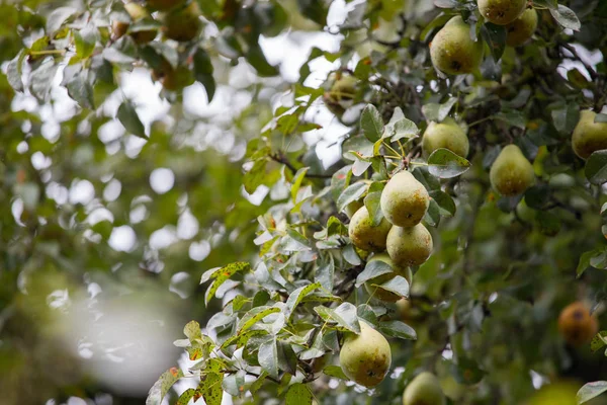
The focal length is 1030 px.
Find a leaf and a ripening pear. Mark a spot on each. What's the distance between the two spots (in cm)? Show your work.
Leaf: at (446, 164), depth: about 128.2 cm
Ripening pear: at (365, 356), depth: about 122.4 cm
Gap in the image plane: about 25.4 cm
Depth gap = 128.2 - 122.4 = 5.8 cm
Total distance = sqrt(gap in the image plane^2 + depth gap^2) = sqrt(25.4^2 + 5.8^2) = 26.1 cm
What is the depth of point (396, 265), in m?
1.305
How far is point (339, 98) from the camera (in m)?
1.690
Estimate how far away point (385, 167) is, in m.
1.281
